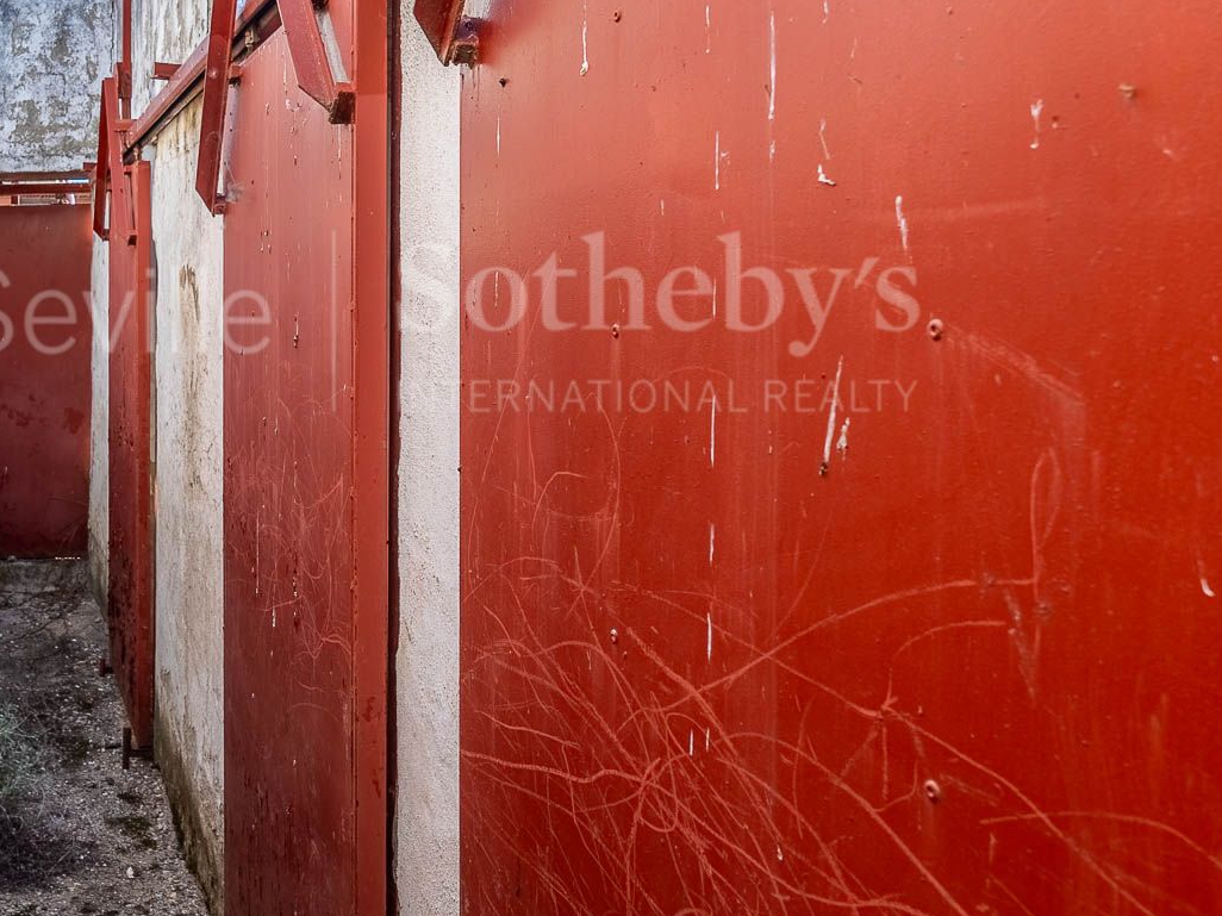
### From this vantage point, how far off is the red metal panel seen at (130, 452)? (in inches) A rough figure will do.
around 192 inches

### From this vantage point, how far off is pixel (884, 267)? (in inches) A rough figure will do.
around 54 inches

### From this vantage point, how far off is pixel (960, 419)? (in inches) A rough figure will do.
around 52 inches

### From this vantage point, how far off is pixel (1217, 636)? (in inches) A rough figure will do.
around 47 inches

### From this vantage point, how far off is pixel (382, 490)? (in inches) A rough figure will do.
around 87 inches

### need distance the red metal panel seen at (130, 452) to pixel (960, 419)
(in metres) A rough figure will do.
around 3.85 metres

